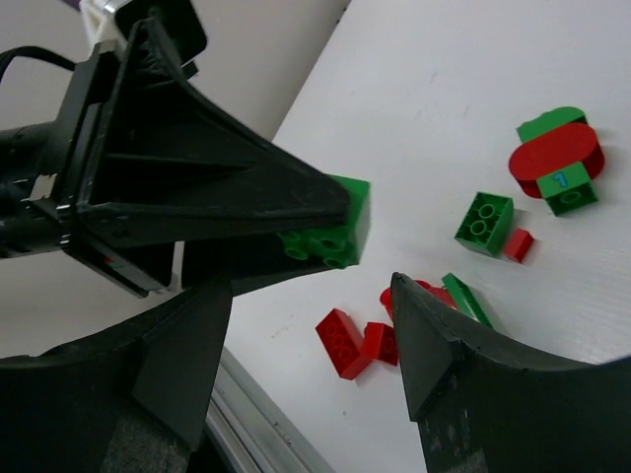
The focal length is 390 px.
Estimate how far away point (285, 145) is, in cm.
66.2
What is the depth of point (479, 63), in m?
0.43
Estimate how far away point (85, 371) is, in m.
0.06
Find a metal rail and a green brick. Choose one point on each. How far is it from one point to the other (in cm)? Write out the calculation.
Metal rail: at (246, 409), depth: about 45.2 cm
Green brick: at (483, 222), depth: about 32.3 cm
Offset across the image: about 31.1 cm
Depth offset = 45.2 - 32.3 = 12.9 cm
Total distance = sqrt(offset across the image^2 + depth offset^2) = sqrt(31.1^2 + 12.9^2) = 33.7 cm
